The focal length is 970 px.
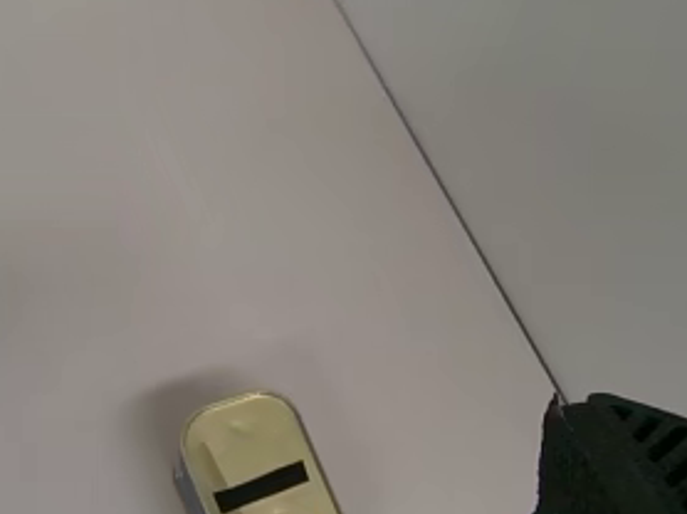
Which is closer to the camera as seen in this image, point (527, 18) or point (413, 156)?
point (527, 18)

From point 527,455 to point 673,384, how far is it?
0.084 metres

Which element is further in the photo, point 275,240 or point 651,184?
point 275,240

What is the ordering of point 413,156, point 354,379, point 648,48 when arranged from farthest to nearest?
point 413,156, point 354,379, point 648,48

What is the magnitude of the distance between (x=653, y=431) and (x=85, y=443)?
0.378 m

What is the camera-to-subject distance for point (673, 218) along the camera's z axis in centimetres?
44.7

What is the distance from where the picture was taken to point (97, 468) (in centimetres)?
43.8

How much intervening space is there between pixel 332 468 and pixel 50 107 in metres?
0.245

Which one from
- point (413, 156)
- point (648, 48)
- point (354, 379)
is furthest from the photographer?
point (413, 156)

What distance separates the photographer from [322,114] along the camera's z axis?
57.8cm

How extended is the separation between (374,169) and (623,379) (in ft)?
0.597

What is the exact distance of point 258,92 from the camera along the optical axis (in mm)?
572

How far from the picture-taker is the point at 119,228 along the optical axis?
0.502 meters

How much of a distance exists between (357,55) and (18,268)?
24.9 cm

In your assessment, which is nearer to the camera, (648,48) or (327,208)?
(648,48)

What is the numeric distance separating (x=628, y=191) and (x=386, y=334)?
0.141 meters

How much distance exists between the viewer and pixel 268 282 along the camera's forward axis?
513 mm

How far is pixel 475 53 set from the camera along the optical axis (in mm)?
531

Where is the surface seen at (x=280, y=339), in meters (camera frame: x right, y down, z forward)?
(-0.033, 0.043, 0.499)

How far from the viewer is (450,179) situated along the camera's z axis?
574 millimetres

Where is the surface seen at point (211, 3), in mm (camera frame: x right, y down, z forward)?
(-80, -150, 593)

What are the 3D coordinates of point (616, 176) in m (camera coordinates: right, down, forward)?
(0.127, -0.036, 0.469)

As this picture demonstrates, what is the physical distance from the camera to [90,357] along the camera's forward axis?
1.521 feet
